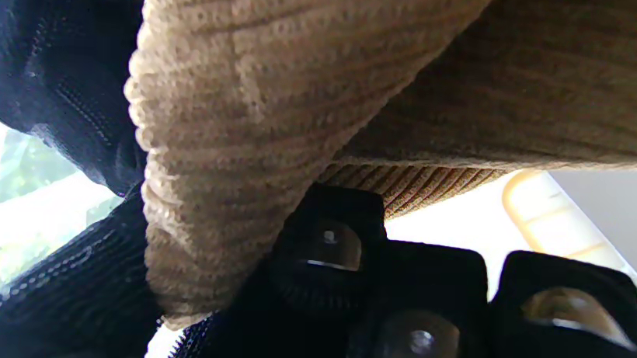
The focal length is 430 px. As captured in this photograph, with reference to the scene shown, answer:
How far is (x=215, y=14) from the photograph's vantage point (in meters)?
0.08

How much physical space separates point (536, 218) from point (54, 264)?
509 mm

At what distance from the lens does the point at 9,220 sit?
630mm

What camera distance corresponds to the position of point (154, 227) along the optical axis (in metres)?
0.10

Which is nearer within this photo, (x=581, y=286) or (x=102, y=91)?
(x=581, y=286)

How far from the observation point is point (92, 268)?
0.09m

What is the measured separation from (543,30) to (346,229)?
6.6 centimetres

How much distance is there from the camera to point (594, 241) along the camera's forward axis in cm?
47.3

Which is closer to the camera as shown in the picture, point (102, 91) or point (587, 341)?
point (587, 341)

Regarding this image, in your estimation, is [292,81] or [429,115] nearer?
[292,81]

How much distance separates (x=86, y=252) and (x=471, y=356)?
0.08 metres

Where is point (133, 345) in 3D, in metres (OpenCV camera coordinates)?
(-0.039, 0.035, 0.089)

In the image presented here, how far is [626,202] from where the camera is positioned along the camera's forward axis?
0.39 meters

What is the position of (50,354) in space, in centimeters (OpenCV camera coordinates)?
(-5.0, 3.2, 7.8)

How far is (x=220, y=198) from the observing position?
0.299 ft

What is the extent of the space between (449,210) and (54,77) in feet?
1.53

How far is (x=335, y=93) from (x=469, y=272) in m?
0.05

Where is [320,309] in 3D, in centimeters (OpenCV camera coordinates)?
(0.0, 2.8, 9.3)

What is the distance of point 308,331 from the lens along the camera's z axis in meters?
0.10

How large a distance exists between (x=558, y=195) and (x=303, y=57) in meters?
0.52

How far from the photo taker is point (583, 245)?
473mm
